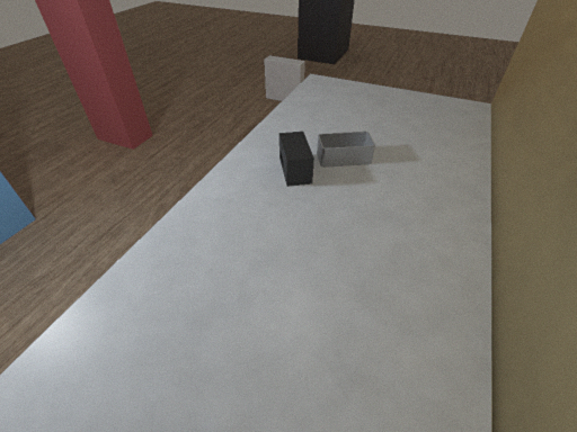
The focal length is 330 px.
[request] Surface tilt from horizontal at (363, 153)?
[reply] Approx. 90 deg
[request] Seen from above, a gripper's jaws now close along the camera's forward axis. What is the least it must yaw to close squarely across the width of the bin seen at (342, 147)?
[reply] Approx. 6 deg
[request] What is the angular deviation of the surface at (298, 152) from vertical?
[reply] Approx. 90 deg
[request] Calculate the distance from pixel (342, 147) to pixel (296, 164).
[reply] Approx. 15.4 centimetres
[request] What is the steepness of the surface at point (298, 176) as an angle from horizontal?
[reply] Approx. 90 deg
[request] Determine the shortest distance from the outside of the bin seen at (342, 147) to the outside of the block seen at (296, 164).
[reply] Approx. 4.1 centimetres
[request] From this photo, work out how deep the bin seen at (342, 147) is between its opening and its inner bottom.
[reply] Approx. 5.8 centimetres
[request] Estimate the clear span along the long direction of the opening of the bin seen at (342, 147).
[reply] Approx. 14.3 centimetres
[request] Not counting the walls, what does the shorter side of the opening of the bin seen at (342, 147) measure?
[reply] Approx. 7.5 centimetres
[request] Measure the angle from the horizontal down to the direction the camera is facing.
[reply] Approx. 44 deg
